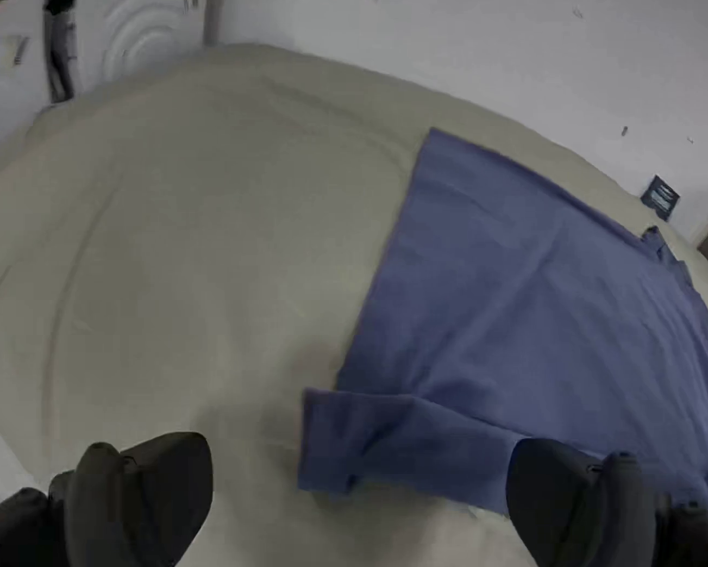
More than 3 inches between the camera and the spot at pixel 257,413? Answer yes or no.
yes

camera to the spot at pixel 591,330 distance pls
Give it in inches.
Depth: 8.8 inches.

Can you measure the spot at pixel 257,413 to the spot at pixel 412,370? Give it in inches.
Around 3.5 inches, point to point.

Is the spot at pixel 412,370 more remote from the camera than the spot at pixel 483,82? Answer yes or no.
no

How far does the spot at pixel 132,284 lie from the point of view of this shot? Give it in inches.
Looks like 6.6 inches.

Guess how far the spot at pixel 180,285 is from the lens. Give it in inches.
It's 6.9 inches away.

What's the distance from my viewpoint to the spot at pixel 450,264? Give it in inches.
Depth: 9.2 inches.

